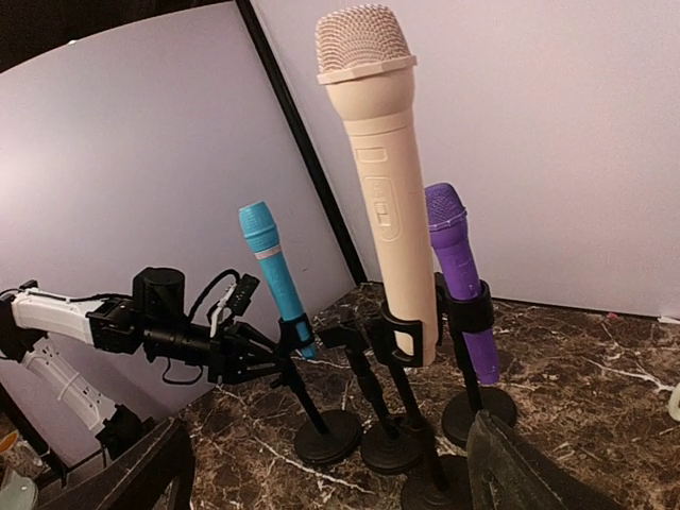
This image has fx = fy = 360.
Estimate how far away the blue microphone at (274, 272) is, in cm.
47.8
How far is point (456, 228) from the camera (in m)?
0.314
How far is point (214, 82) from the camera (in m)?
0.851
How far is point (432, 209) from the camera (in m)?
0.316
